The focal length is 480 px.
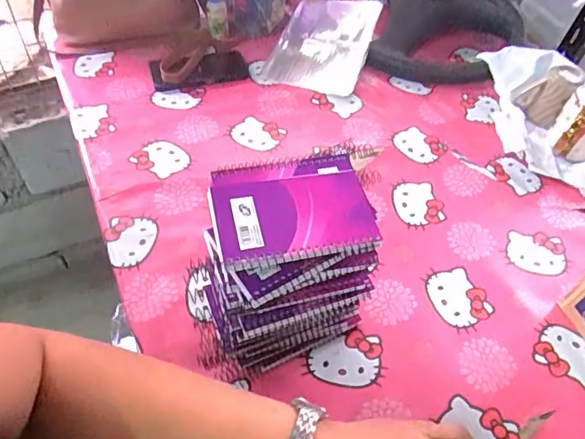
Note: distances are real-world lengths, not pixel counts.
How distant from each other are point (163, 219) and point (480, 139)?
0.52 metres

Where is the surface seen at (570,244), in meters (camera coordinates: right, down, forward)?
(0.389, 0.035, 0.674)

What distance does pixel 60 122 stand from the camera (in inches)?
41.40

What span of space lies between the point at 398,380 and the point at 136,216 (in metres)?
0.39

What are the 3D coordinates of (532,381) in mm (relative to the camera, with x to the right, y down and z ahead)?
(275, 186, 552)

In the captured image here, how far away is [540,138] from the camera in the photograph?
2.615ft

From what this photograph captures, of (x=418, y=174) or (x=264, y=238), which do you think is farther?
(x=418, y=174)

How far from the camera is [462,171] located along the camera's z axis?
0.74 meters

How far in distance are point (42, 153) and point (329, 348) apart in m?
0.86

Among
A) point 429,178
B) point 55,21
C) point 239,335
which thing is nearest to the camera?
point 239,335

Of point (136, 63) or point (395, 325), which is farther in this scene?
point (136, 63)

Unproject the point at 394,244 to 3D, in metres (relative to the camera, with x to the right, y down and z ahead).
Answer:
(0.140, 0.035, 0.660)

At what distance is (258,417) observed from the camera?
1.129 feet

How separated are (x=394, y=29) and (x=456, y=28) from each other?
0.12m

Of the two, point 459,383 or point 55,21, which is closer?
point 459,383

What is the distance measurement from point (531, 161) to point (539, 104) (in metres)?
0.13

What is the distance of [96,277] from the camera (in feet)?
4.45

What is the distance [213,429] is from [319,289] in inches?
6.23

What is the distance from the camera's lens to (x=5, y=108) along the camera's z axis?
1.01 m

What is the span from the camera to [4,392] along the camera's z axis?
282mm

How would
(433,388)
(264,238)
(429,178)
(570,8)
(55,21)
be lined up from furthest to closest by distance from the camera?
(570,8)
(55,21)
(429,178)
(433,388)
(264,238)

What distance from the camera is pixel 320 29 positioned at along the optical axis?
96.2 cm

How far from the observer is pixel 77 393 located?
1.046ft
